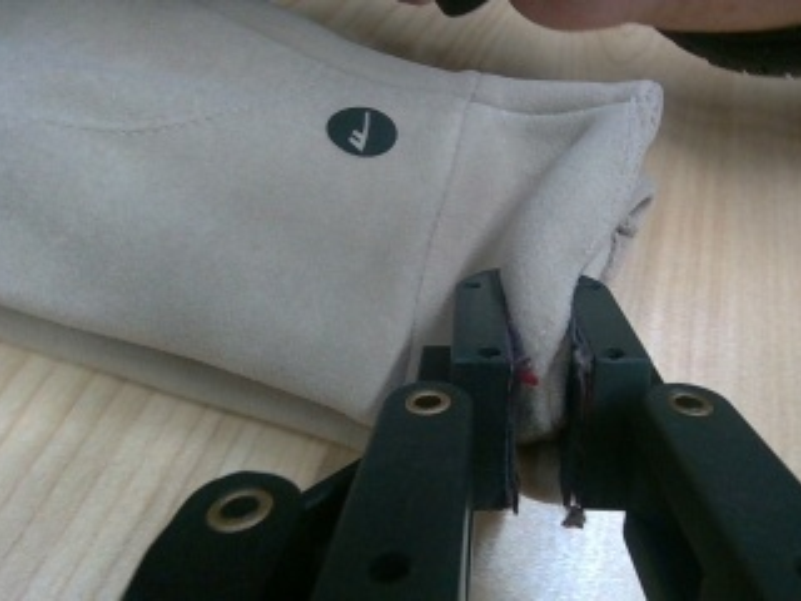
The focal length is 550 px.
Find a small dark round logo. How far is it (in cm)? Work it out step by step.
Location: (364, 131)
Edges: (329, 132), (396, 132)
Span in pixels = 396 - 329 = 67 px
Physical span ≈ 1.9 cm
Distance = focal length · physical span / span in pixels = 550 · 1.9 / 67 = 15.6 cm
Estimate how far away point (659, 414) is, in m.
0.070
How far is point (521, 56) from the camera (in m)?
0.198
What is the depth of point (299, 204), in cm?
13.1
